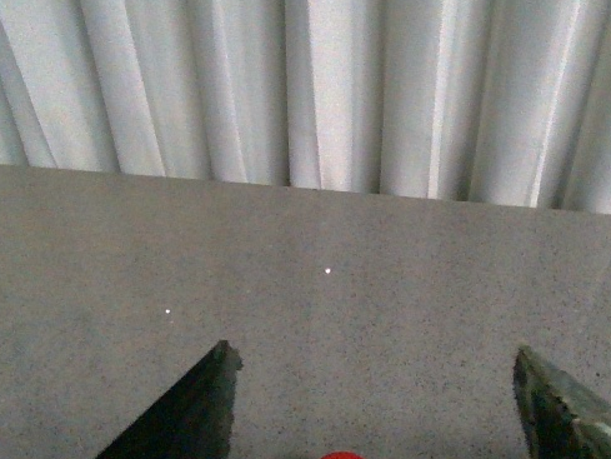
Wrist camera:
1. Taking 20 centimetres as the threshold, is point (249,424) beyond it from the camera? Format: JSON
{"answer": true}
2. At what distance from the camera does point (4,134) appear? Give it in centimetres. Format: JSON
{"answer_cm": 79.5}
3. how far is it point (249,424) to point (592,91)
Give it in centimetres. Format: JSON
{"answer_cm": 56.3}
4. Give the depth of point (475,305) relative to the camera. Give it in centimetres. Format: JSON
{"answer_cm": 49.3}
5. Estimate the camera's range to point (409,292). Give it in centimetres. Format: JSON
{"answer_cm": 51.9}
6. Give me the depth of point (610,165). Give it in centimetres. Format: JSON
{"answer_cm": 62.1}
